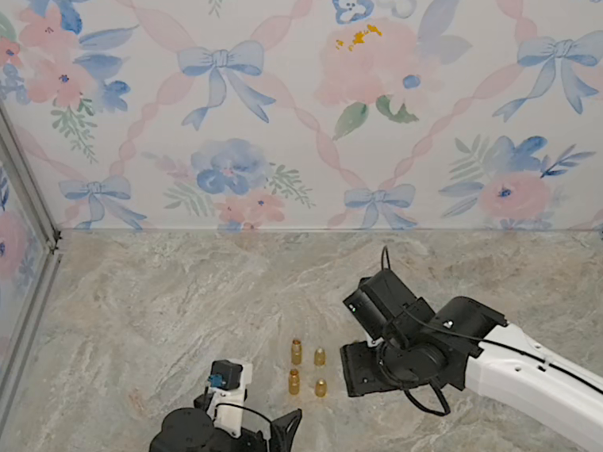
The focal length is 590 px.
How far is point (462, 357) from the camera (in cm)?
55.2
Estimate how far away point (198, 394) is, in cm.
100.0
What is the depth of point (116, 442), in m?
0.94
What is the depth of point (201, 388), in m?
1.01
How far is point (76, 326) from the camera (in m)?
1.09
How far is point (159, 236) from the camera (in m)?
1.23
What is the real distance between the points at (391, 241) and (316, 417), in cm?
43.3
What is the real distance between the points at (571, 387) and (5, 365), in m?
0.97
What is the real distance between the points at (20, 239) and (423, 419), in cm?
84.0
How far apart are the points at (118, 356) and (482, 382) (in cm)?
69.8
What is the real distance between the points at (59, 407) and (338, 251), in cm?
59.4
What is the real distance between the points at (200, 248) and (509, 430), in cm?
67.5
